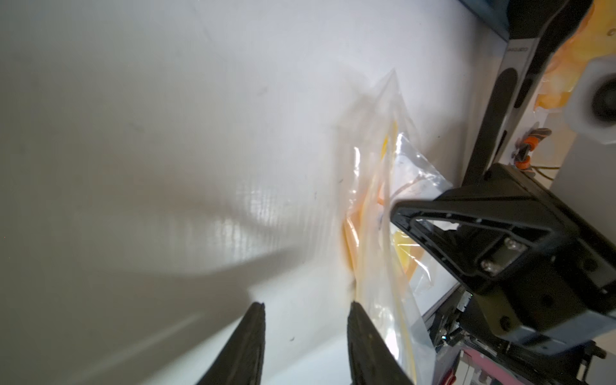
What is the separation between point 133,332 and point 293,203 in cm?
7.0

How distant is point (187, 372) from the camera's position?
0.293 feet

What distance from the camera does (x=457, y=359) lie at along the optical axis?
617mm

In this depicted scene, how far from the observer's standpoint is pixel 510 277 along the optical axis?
0.478ft

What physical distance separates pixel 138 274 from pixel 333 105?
0.09 metres

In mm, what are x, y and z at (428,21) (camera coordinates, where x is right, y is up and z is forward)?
(64, 84, 113)

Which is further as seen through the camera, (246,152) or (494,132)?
(494,132)

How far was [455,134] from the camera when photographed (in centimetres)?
18.5

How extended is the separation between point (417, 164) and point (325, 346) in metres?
0.14

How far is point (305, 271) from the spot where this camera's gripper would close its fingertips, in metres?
0.02

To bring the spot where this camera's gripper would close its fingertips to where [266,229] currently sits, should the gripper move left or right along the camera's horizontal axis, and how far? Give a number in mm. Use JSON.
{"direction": "left", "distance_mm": 18}

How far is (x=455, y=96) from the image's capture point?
0.17 m

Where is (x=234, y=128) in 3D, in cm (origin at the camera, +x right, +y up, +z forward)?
(-2.4, 1.9, 7.1)

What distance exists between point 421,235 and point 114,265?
16.8 cm

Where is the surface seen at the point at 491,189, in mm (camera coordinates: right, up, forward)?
(128, 1, 149)

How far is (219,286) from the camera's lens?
0.285ft

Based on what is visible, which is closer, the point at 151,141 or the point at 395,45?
the point at 151,141

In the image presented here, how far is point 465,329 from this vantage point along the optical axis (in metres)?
0.36

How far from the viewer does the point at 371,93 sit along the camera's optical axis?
0.340ft

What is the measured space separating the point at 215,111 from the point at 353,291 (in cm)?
14.1

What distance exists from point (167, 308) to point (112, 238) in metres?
0.03

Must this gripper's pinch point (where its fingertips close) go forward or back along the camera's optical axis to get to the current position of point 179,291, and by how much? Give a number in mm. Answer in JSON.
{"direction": "back", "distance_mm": 18}

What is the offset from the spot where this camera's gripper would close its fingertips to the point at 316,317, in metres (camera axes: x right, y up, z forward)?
(0.006, -0.025, 0.041)

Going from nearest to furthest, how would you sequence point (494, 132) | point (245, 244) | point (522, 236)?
point (245, 244) < point (522, 236) < point (494, 132)

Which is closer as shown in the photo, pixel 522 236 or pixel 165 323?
pixel 165 323

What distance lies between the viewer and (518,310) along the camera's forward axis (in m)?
0.14

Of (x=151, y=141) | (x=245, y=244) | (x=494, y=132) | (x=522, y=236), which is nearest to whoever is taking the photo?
(x=151, y=141)
